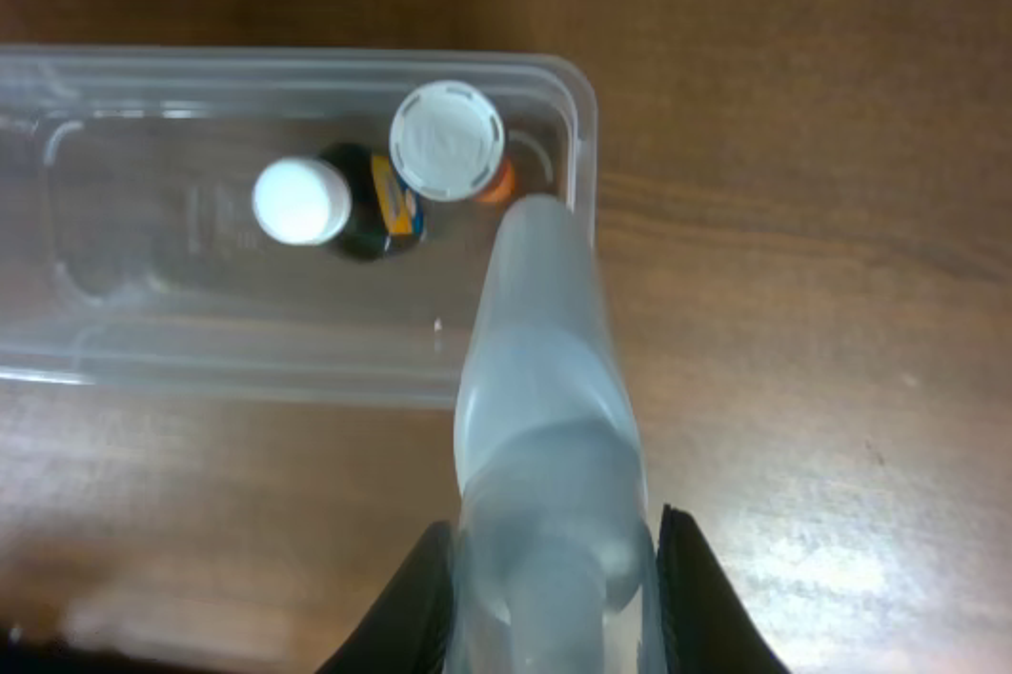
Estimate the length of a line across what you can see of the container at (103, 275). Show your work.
Real size: about 19.2 cm
Edge pixels: (250, 395), (257, 50)
Apparent size = sqrt((257 - 250)^2 + (395 - 50)^2) = 345 px
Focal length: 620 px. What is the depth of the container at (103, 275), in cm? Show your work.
Depth = focal length * real size / apparent size = 620 * 19.2 / 345 = 34.5 cm
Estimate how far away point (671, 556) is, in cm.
7.7
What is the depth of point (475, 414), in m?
0.10
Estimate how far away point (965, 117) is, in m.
0.30
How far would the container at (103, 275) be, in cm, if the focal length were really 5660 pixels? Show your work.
Depth = focal length * real size / apparent size = 5660 * 19.2 / 345 = 315.0 cm
